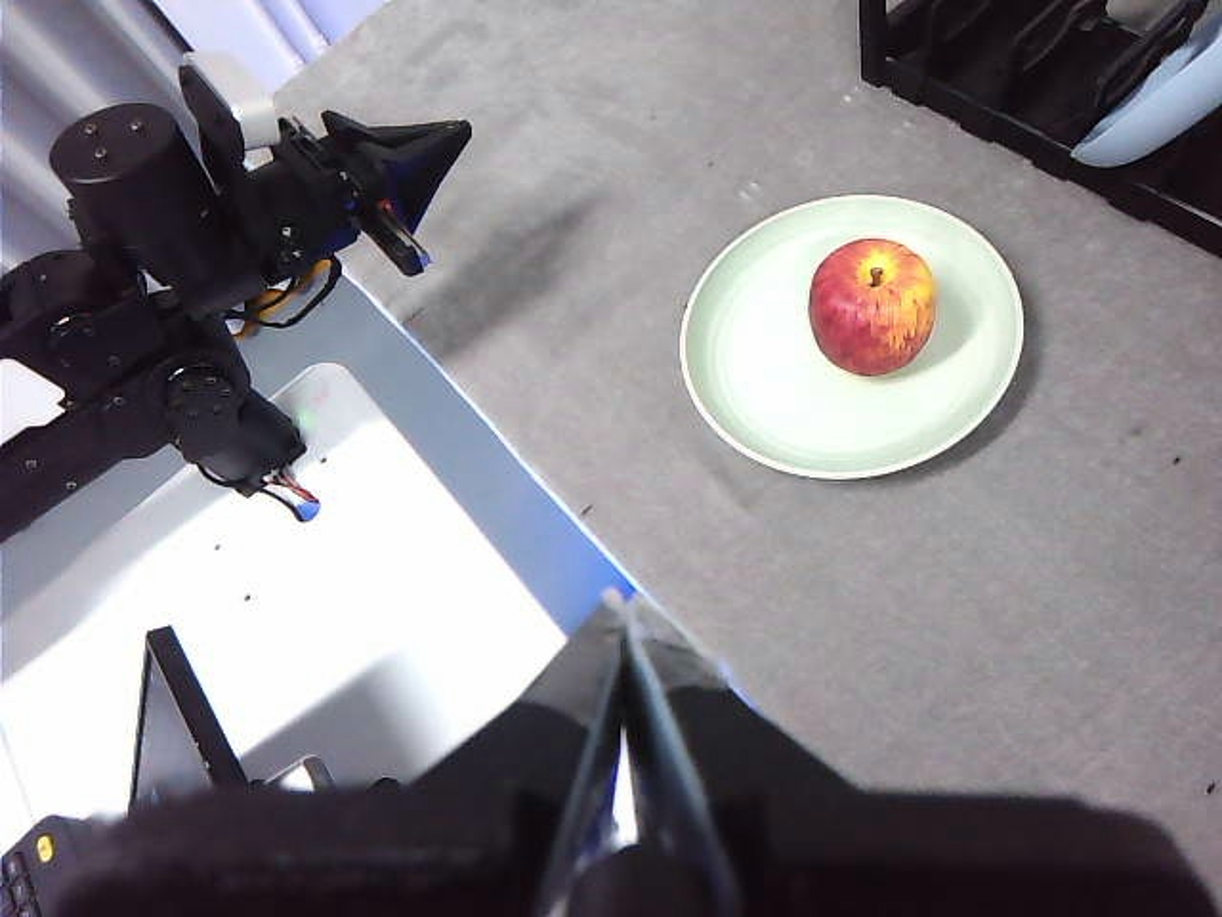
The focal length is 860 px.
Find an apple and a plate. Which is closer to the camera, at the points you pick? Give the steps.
Apple: pixel (873, 308), depth ≈ 46.8 cm
Plate: pixel (764, 392), depth ≈ 54.0 cm
Compare the depths: 46.8 < 54.0
Closer to the camera: apple
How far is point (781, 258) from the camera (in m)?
0.57
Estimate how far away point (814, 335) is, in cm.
51.1
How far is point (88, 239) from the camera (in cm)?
40.6
